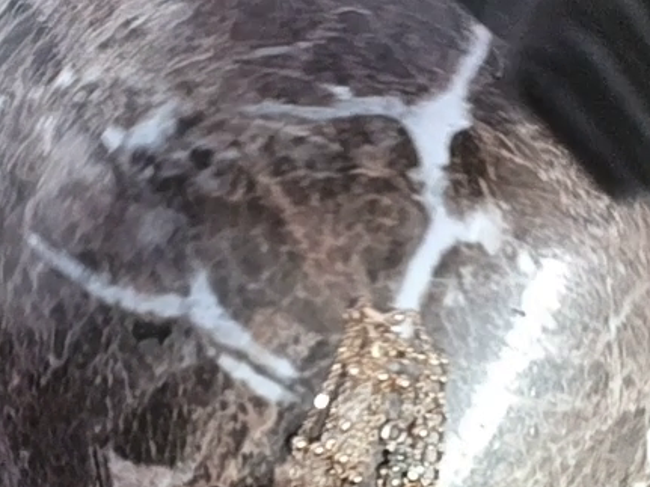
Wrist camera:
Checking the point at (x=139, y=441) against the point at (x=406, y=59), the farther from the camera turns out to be the point at (x=406, y=59).
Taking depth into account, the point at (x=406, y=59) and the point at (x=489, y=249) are 5cm apart.
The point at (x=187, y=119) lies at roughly 12cm from the camera.
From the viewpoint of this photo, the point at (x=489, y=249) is 11cm away.
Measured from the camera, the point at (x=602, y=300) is 11cm away.
